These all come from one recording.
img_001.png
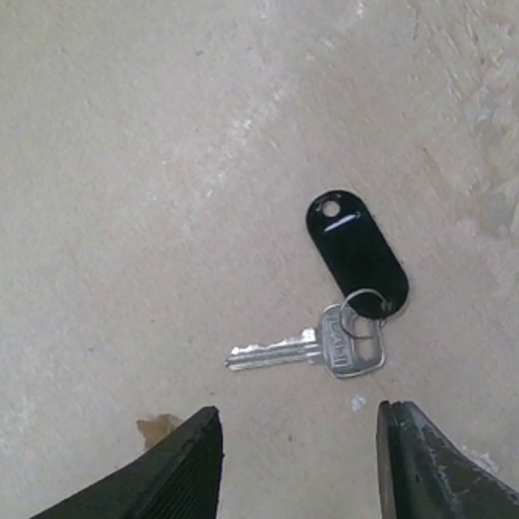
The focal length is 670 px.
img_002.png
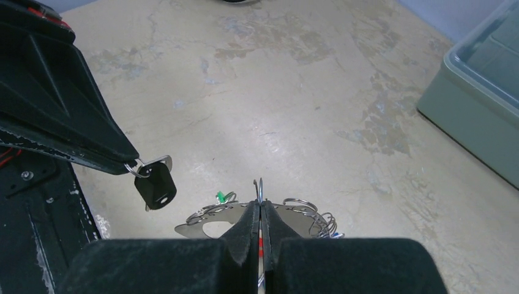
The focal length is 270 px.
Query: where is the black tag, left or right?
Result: left
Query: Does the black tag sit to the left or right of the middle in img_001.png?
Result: right
